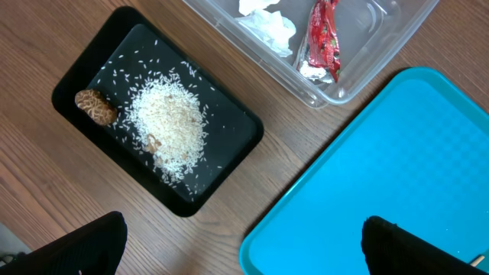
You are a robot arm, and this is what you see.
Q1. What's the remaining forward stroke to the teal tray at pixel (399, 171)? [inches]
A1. It's 10 inches.

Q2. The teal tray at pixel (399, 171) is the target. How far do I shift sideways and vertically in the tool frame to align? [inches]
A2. Shift 9 inches to the right and 5 inches down.

